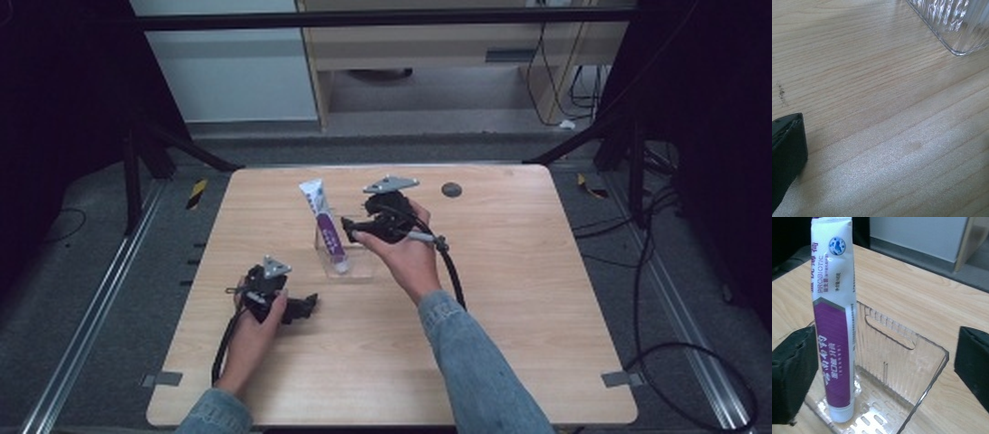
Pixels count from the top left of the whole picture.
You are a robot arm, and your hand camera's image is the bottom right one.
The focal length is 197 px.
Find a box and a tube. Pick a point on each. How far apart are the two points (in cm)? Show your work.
Box: pixel (905, 366), depth ≈ 18.6 cm
Tube: pixel (833, 329), depth ≈ 16.6 cm
Offset across the image ≈ 7.4 cm
Depth offset = 18.6 − 16.6 = 2.0 cm
Total distance = √(offset across the image² + depth offset²) = √(7.4² + 2.0²) = 7.7 cm
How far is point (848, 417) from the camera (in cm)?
21.1
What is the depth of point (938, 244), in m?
1.332
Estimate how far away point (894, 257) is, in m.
1.528
